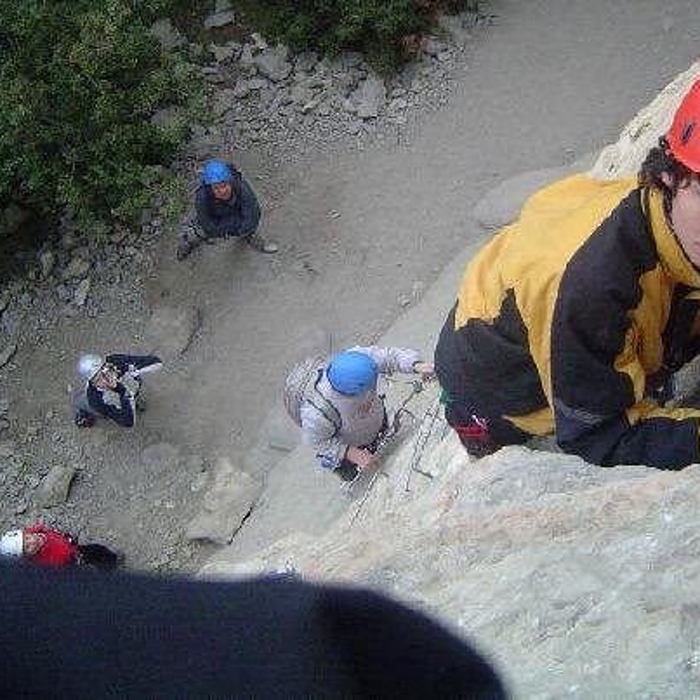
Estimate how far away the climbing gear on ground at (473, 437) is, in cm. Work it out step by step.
Opposite edges: (466, 421), (486, 456)
True span ~ 18.2 cm
Span in pixels = sqrt((486 - 466)**2 + (456 - 421)**2) = 40 px
Focal length ~ 980 px
Distance from the camera = focal length * true span / span in pixels = 980 * 18.2 / 40 = 445.9 cm
